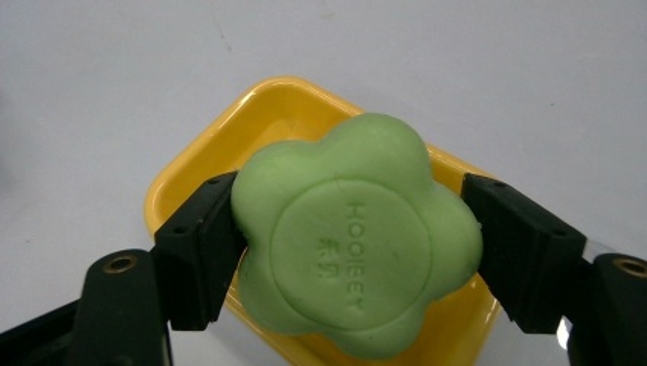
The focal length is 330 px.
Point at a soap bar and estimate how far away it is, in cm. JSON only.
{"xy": [362, 234], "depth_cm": 7.0}
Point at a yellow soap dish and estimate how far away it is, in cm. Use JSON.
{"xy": [286, 110], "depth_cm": 16.1}
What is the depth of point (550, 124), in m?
0.17
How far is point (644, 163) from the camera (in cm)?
16.1
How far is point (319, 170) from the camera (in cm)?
7.1
